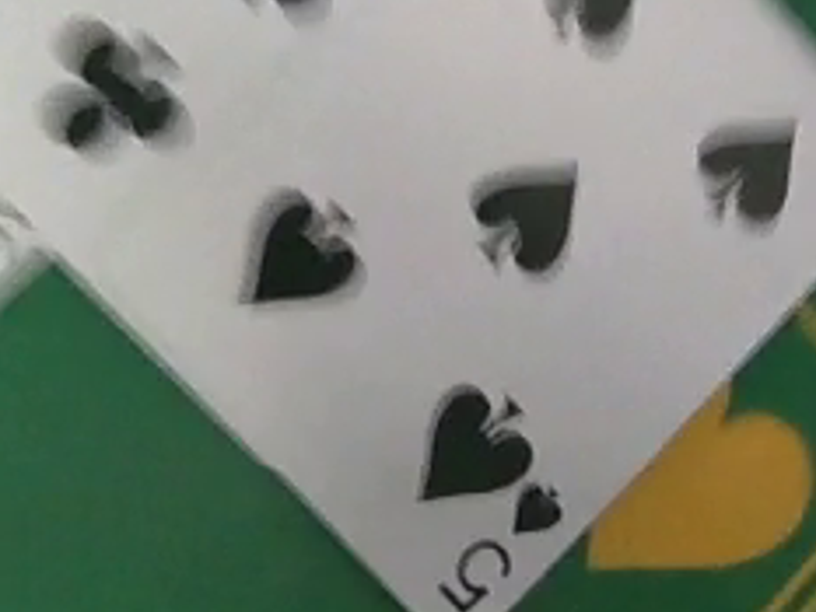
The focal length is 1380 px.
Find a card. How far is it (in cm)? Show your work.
Position in the image: (513, 222)
Endpoints: (340, 35), (691, 411)
Apparent size = sqrt((691 - 340)^2 + (411 - 35)^2) = 514 px
True size: about 6.2 cm
Depth = focal length * true size / apparent size = 1380 * 6.2 / 514 = 16.6 cm
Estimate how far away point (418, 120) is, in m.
0.16
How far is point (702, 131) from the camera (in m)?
0.17
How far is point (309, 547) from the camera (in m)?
0.15
